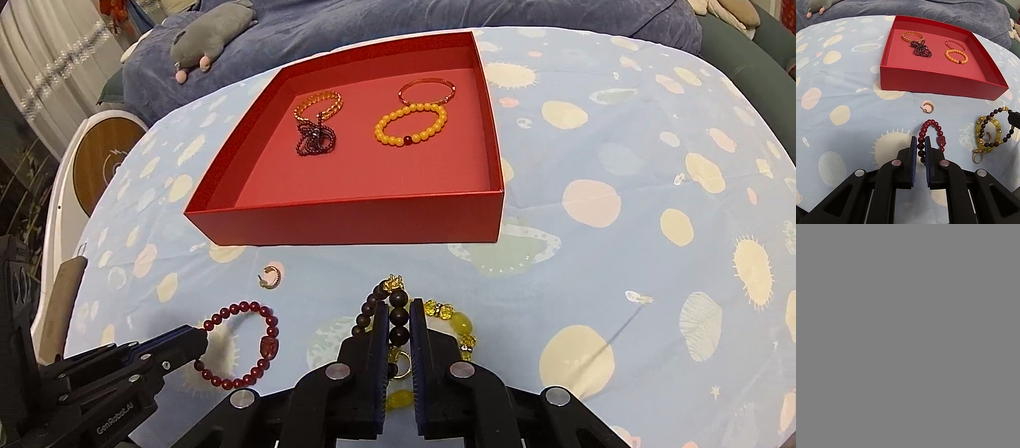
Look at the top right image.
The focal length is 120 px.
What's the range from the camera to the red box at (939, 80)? About 16.8 cm.
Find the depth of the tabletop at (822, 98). About 16.7 cm.
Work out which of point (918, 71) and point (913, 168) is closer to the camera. Point (913, 168).
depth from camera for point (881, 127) About 16.1 cm.
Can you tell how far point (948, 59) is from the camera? About 25.3 cm.
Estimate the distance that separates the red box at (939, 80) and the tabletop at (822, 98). About 19.5 cm.
